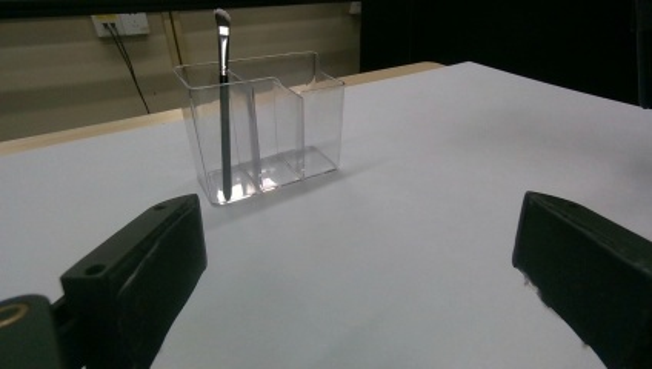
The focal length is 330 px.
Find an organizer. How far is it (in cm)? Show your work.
Location: (282, 109)
Edge pixels: (255, 59), (281, 184)
Apparent size = sqrt((281 - 255)^2 + (184 - 59)^2) = 128 px
Actual size: about 11.2 cm
Distance = focal length * actual size / apparent size = 330 * 11.2 / 128 = 28.9 cm
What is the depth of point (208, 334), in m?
0.187
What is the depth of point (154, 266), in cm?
6.6
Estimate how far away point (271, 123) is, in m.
0.265
